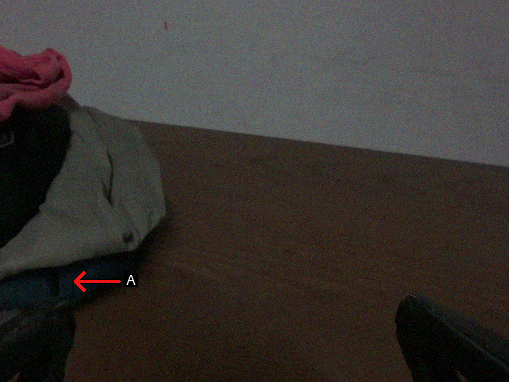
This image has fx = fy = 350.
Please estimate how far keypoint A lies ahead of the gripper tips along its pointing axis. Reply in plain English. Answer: The approach-axis offset between the TCP and keypoint A is 5.1 inches.
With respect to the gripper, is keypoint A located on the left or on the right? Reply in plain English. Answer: Compared with the jaws, keypoint A is off to the left.
